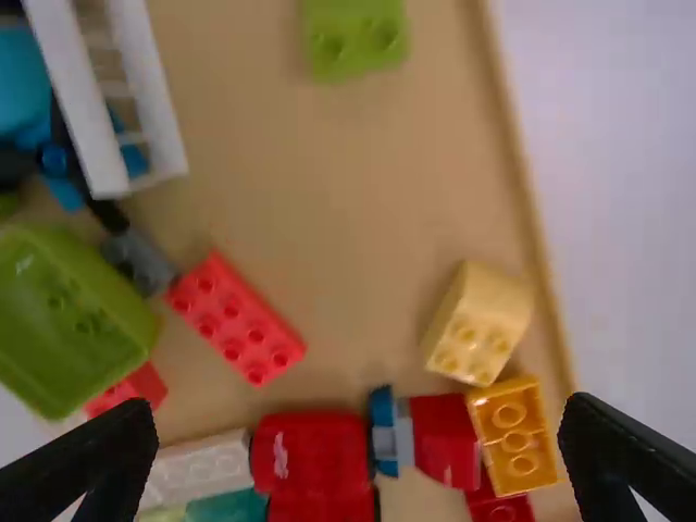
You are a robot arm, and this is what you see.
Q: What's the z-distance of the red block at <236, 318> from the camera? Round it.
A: approx. 19 cm
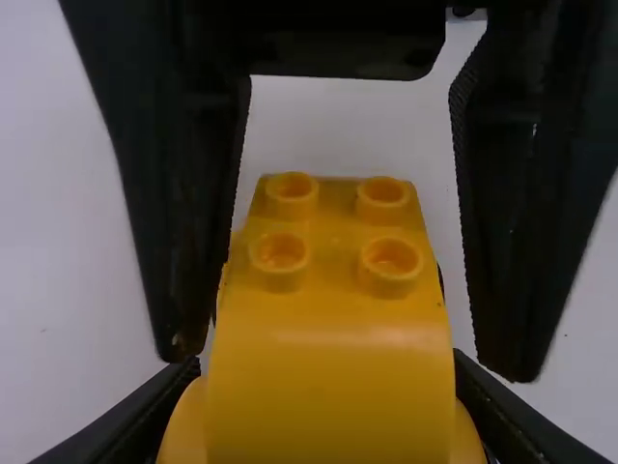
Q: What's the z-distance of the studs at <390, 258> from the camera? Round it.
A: approx. 6 cm
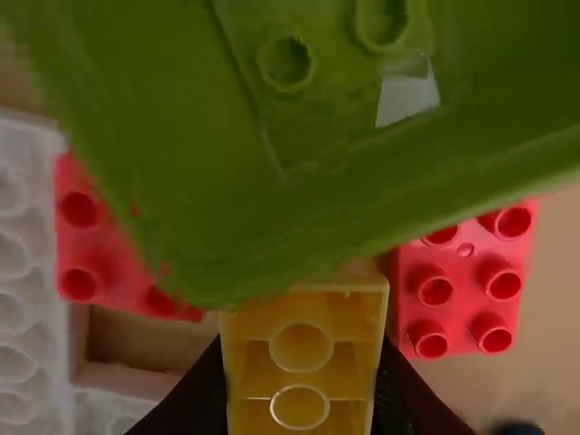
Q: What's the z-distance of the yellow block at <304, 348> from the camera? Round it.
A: approx. 7 cm
